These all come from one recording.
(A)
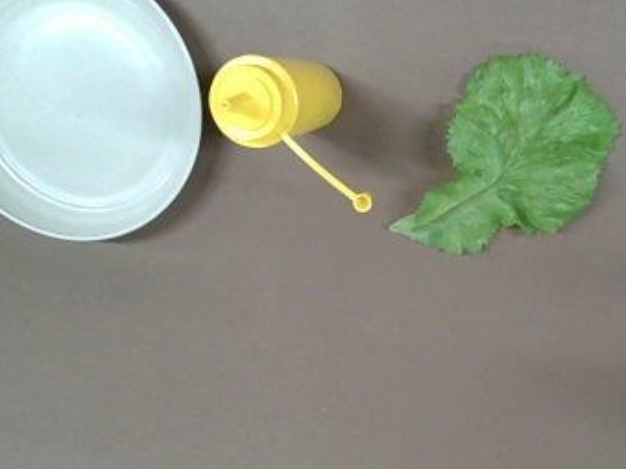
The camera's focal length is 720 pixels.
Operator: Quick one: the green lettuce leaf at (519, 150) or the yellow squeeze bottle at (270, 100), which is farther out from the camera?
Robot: the green lettuce leaf
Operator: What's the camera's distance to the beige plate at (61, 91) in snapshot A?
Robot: 55 centimetres
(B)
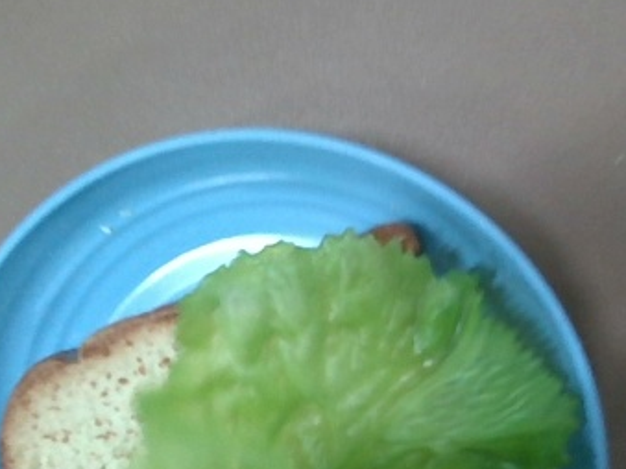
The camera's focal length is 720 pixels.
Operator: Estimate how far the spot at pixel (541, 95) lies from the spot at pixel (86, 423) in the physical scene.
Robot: 17 centimetres
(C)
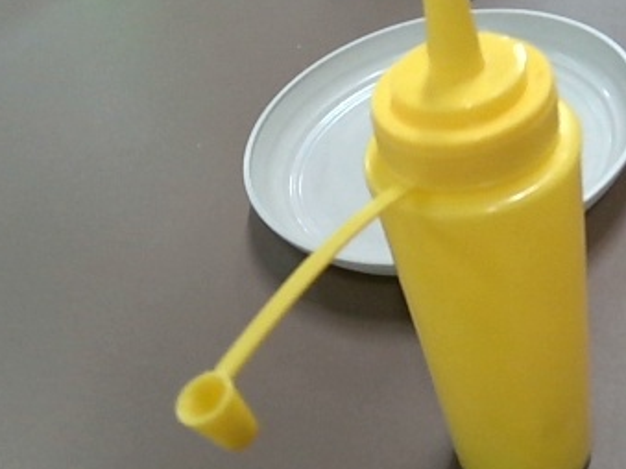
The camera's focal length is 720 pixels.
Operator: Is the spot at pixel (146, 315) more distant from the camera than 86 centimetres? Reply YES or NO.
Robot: NO
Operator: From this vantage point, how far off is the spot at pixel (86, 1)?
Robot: 66 centimetres
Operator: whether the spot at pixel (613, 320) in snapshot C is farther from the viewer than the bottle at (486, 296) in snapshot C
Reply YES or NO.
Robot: YES
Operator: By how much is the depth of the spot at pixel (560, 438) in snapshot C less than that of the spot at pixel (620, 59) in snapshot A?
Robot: 27 centimetres
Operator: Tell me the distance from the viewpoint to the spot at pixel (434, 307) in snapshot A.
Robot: 54 centimetres
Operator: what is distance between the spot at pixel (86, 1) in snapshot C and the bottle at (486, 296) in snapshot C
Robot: 59 centimetres
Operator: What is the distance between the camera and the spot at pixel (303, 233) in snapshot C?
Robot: 33 centimetres
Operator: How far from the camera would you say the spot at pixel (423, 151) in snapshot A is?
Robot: 51 centimetres
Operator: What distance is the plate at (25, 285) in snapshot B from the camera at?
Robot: 23 centimetres
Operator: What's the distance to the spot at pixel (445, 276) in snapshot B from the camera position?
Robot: 19 centimetres
